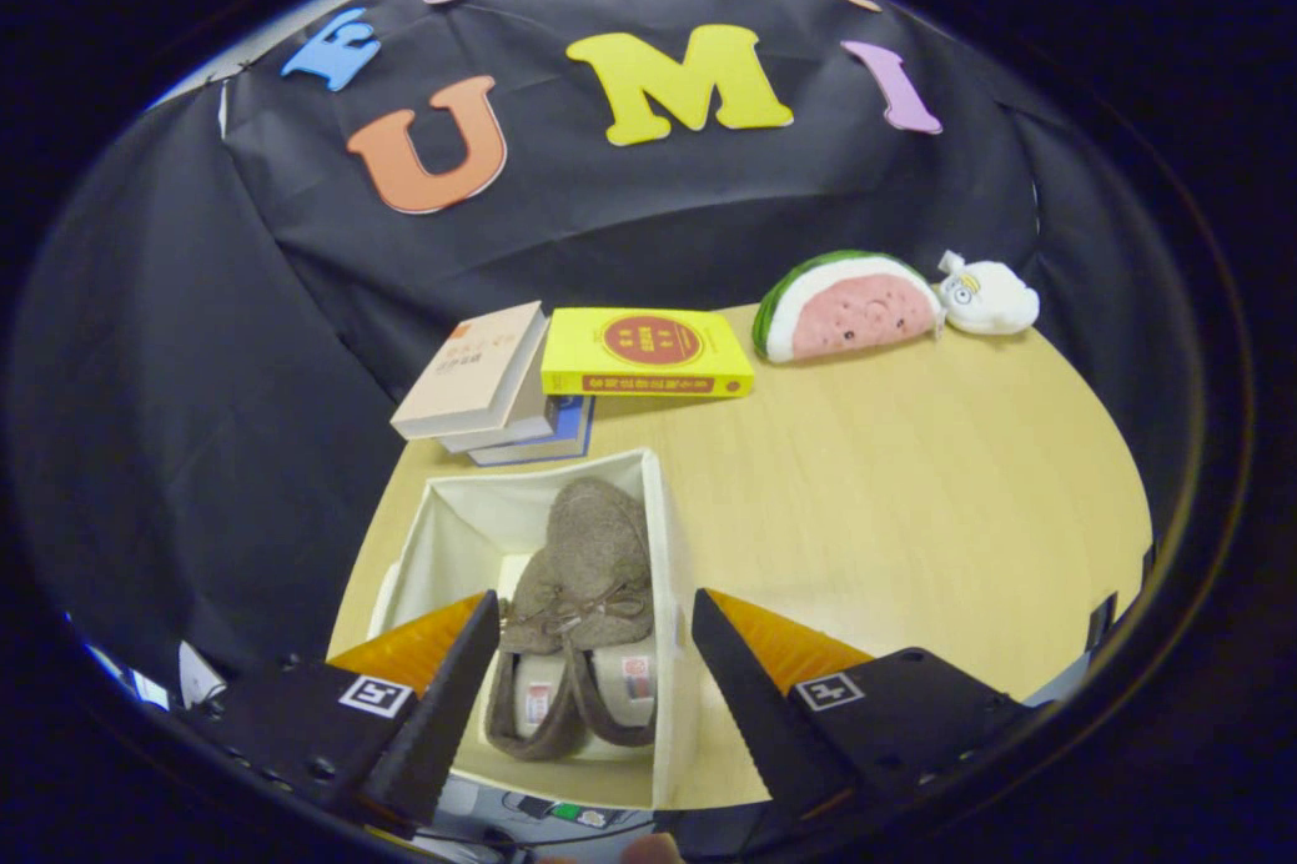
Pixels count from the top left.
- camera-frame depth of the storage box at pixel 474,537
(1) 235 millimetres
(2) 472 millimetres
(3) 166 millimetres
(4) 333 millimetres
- 4
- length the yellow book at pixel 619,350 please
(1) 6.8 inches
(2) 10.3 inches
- 2
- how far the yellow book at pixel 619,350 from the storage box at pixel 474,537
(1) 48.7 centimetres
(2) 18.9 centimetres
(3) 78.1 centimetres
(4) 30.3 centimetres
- 4
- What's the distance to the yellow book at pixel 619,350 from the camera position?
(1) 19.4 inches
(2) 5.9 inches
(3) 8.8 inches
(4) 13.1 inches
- 1
